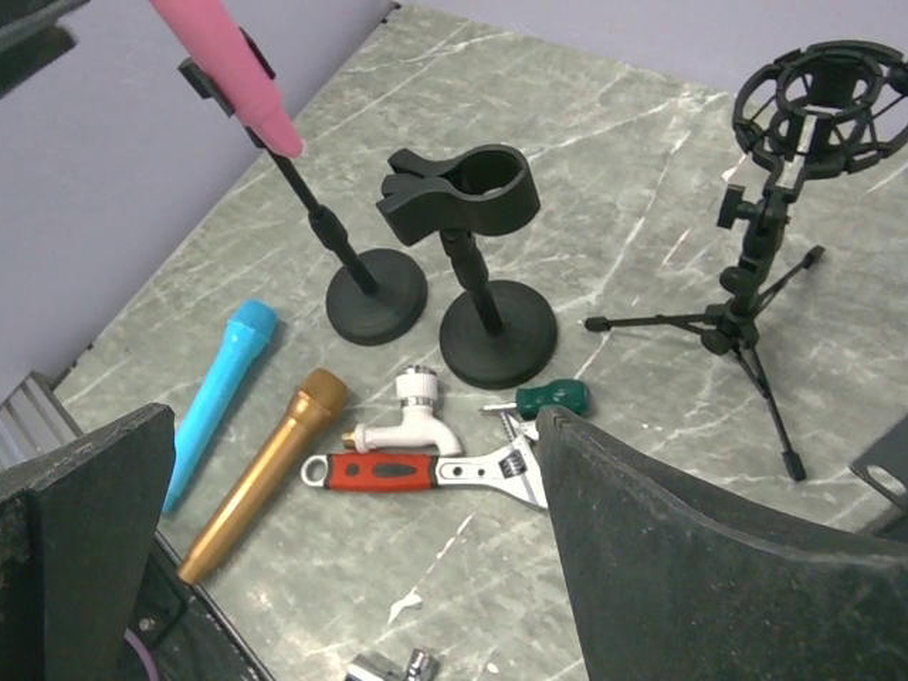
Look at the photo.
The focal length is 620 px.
Using clock directions with 12 straight ahead, is the pink microphone nearer 9 o'clock or 3 o'clock for someone in front of the camera facing it?
3 o'clock
On which side of the pink microphone, left or right as the camera sees it, should a brace go so it doesn't tip when the gripper pulls it sideways?
right
